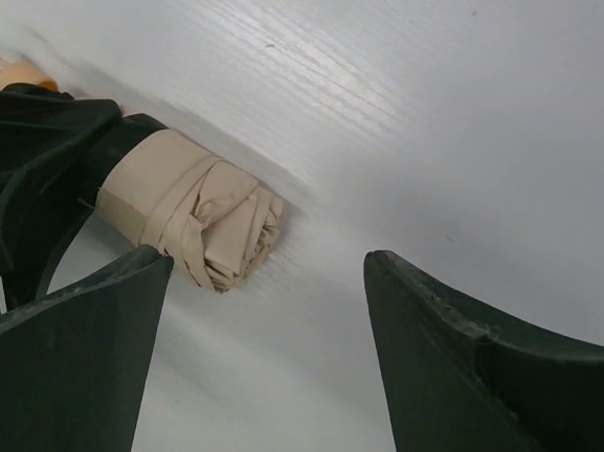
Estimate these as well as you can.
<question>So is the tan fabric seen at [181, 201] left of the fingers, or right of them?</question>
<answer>left</answer>
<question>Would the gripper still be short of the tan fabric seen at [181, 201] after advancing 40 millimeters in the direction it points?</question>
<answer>Yes.</answer>
